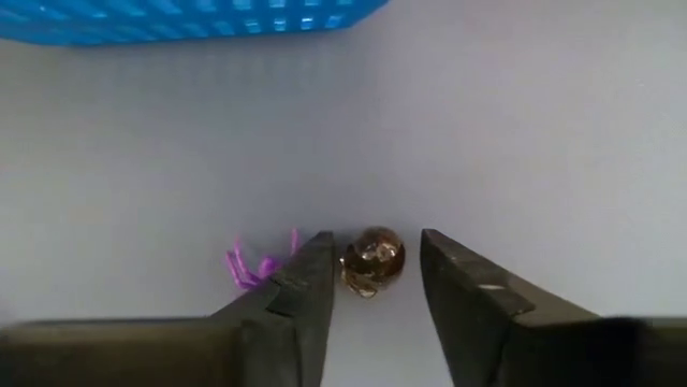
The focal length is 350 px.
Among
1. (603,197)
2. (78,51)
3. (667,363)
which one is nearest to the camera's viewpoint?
(667,363)

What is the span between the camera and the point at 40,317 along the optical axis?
0.101m

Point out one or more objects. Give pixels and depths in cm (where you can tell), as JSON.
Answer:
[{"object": "small dark round trinket", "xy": [371, 258], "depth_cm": 9.9}, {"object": "purple spider trinket", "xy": [271, 264]}]

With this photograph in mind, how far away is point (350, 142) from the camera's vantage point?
0.111 m

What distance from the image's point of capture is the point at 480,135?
11.7 centimetres

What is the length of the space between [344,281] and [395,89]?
0.062 meters

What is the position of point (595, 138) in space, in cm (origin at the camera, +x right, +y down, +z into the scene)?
(9.0, -2.0, 12.3)

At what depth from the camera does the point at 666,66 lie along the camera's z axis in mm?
125

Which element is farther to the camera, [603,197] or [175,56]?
[603,197]

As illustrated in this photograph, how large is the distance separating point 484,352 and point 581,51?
0.362 ft

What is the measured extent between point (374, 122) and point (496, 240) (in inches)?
2.30

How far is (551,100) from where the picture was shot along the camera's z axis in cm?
12.0

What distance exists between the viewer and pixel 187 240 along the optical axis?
4.16 inches

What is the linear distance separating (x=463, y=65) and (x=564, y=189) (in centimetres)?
5.7

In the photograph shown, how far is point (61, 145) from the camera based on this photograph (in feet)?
0.327

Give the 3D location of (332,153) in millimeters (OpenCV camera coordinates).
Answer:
(-3, -13, 110)

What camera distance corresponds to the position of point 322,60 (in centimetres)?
10.8

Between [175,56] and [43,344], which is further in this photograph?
[175,56]
